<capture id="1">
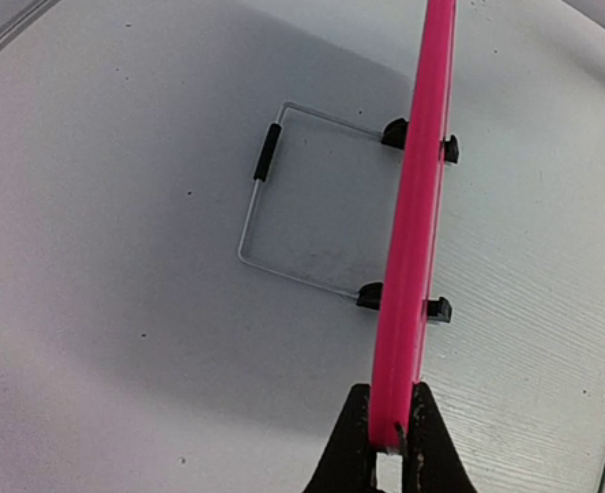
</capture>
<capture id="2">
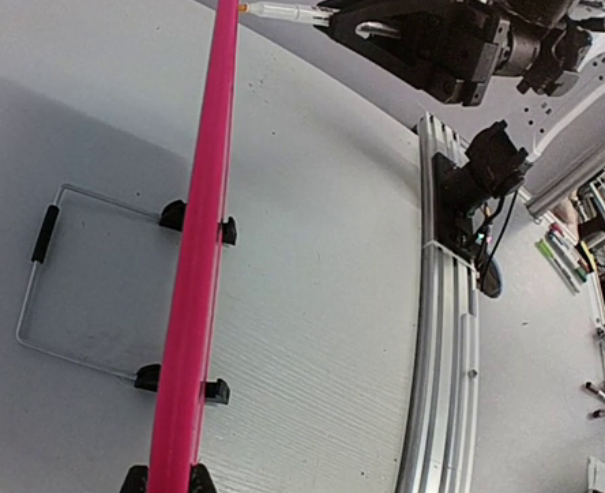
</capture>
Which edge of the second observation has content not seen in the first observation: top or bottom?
top

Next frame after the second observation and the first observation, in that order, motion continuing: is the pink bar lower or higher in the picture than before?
higher

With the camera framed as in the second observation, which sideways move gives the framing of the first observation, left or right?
left

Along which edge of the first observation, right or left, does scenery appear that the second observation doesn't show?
left

